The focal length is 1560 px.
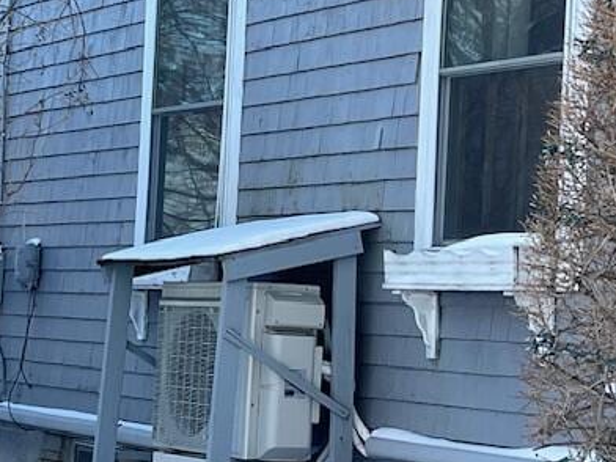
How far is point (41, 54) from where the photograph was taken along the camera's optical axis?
11.3 m

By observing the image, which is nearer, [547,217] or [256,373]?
[547,217]

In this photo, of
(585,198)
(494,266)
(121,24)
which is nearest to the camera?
(585,198)

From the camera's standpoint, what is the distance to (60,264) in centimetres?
1079

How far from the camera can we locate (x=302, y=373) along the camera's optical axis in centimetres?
776

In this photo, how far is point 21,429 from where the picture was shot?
11.1m

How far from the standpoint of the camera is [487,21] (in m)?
7.42

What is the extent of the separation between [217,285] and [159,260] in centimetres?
37

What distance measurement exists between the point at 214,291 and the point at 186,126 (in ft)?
6.51

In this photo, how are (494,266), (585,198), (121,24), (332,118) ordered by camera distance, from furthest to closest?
(121,24) > (332,118) > (494,266) > (585,198)

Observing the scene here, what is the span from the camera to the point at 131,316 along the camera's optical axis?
978 centimetres

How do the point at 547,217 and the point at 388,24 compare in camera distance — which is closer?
the point at 547,217

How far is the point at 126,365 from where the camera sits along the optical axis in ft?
32.4

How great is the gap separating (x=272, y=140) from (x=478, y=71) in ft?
5.62

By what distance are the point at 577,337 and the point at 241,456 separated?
10.8 feet

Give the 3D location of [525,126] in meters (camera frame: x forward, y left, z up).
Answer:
(7.16, -1.00, 0.48)

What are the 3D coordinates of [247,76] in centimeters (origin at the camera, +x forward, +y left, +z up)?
(900, 35, 89)

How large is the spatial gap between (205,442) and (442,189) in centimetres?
175

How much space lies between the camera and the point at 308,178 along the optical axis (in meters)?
8.43

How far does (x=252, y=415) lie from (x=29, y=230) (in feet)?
13.4

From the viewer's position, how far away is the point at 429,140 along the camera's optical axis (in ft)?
24.9

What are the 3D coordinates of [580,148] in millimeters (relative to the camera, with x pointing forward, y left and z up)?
(4547, -792, 240)

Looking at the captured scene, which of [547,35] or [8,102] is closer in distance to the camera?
[547,35]
